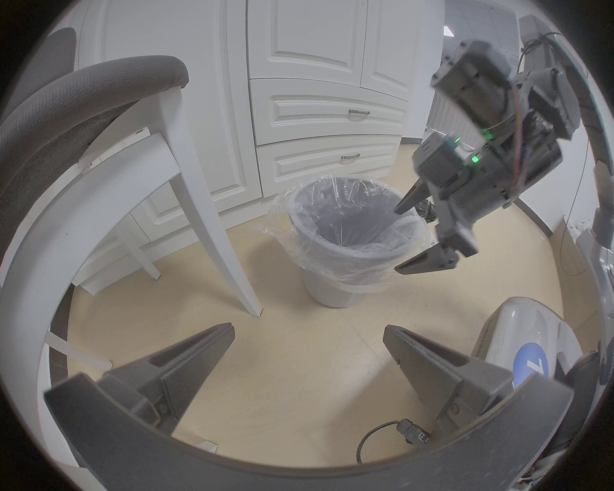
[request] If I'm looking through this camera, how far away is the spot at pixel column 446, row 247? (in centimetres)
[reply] It's 12.1 centimetres away.
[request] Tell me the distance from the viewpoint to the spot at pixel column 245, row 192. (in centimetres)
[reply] 50.2 centimetres.
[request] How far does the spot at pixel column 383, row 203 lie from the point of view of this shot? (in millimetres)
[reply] Roughly 320 millimetres.
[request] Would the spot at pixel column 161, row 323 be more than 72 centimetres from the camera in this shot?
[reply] no
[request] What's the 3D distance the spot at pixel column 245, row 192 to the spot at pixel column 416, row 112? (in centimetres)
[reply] 211.6 centimetres
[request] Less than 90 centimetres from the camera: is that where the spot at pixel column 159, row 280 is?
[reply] yes
